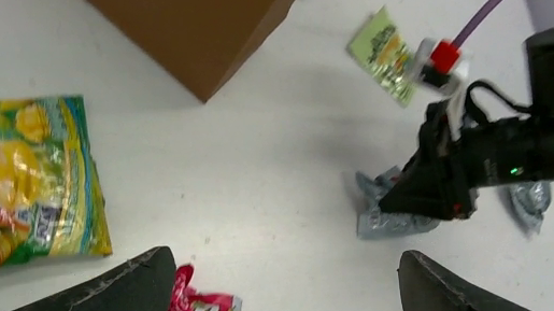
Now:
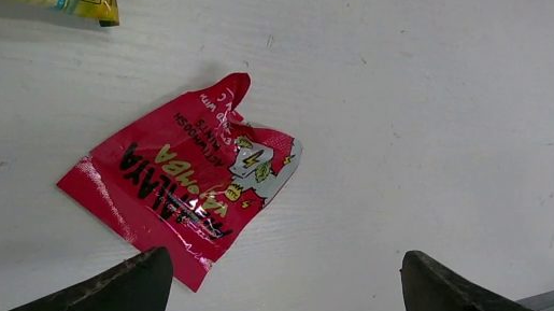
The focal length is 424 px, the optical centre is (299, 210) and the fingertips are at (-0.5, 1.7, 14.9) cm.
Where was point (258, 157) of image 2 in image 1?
out of view
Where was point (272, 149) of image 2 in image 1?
[218, 305]
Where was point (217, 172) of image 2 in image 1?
out of view
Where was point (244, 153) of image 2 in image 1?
out of view
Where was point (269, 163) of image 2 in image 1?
out of view
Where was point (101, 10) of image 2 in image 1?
[103, 248]
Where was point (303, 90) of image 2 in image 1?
[235, 264]
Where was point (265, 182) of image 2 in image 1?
out of view
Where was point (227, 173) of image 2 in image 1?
out of view
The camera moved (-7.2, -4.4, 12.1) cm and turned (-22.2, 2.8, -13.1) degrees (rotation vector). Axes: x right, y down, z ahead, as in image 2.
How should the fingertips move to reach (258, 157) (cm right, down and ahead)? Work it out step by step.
Match in image 1: out of view, so can't triangulate
Estimated depth ≈ 22.8 cm
Right of the camera = (x − centre x) × depth ÷ focal length = (258 − 299) × 22.8 ÷ 424 = -2.2 cm
Down from the camera = (y − centre y) × depth ÷ focal length = (157 − 210) × 22.8 ÷ 424 = -2.9 cm
Offset = (right, down, depth) − fingertips = (-2.2, -2.9, 22.8) − (-0.5, 1.7, 14.9) = (-1.7, -4.6, 7.9) cm
If I closed now, would that point be between the fingertips? no
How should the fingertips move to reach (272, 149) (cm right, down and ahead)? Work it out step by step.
Match in image 1: (218, 305)
Lens distortion: small
With the camera's turn undone = (218, 305) rotated by (22.2, -2.8, 13.1) degrees = (196, 116)
Parallax in x = 196 − 272 = -76 px
Pixels from centre = 196 − 299 = -103 px
Depth = (focal length × move right − pixels from centre × move ahead) ÷ parallax = (424 × (-7.2) − (-103) × 12.1) ÷ (-76) = (-3052.8 − (-1246.3)) ÷ (-76) = -1806.5 ÷ (-76) = 23.8 cm
Right of the camera = (x − centre x) × depth ÷ focal length = (272 − 299) × 23.8 ÷ 424 = -1.5 cm
Down from the camera = (y − centre y) × depth ÷ focal length = (149 − 210) × 23.8 ÷ 424 = -3.4 cm
Offset = (right, down, depth) − fingertips = (-1.5, -3.4, 23.8) − (-0.5, 1.7, 14.9) = (-1.0, -5.1, 8.9) cm
If I closed now, would that point be between the fingertips? no
